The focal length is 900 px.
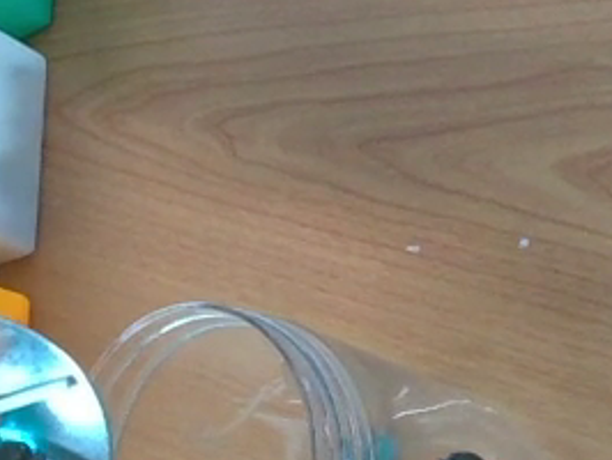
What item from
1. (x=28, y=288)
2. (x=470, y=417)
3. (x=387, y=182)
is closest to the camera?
(x=470, y=417)

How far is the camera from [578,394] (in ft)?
0.826

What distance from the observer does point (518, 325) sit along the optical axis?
26.6cm

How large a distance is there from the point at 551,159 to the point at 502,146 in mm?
16

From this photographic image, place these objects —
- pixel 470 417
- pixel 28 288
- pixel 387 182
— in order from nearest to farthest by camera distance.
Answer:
pixel 470 417 → pixel 387 182 → pixel 28 288

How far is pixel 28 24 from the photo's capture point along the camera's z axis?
41.9cm

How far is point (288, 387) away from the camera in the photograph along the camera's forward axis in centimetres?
30.1

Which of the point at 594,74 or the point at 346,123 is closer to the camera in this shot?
the point at 594,74

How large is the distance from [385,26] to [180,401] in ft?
0.501

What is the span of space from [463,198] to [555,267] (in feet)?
0.122

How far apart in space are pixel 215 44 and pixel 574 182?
16.4 cm

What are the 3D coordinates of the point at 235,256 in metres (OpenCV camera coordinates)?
(-0.026, 0.009, 0.329)

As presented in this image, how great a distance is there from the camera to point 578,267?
0.262 meters

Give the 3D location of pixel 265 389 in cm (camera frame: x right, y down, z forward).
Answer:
(-1.4, 5.3, 30.5)

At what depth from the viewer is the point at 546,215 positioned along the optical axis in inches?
10.68

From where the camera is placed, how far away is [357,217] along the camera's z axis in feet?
1.004

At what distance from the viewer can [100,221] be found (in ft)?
1.224

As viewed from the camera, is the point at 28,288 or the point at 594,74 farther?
the point at 28,288

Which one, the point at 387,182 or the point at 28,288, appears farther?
the point at 28,288

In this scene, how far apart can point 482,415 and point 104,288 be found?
16.4cm

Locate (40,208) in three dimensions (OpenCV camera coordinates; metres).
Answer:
(-0.119, -0.010, 0.395)

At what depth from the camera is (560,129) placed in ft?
0.909

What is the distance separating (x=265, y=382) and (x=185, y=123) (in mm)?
116
